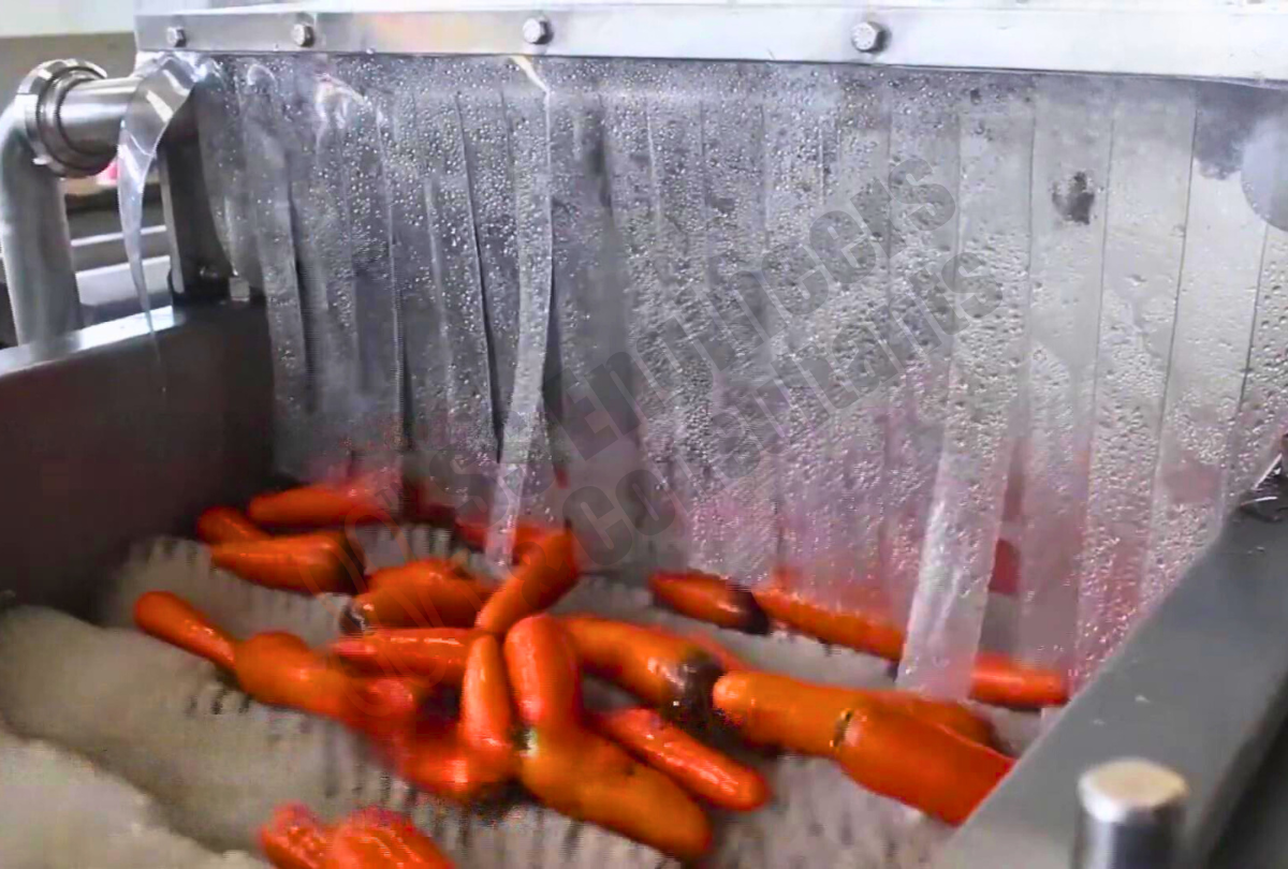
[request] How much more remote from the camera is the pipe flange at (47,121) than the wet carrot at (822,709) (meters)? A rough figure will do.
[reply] 0.3 metres.
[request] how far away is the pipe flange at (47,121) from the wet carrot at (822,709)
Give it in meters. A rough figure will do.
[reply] 0.7 metres.
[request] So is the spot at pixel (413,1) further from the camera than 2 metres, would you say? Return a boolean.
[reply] False
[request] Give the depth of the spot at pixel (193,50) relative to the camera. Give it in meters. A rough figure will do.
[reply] 1.3 metres.
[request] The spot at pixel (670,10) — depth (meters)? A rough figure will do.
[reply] 1.1 metres.
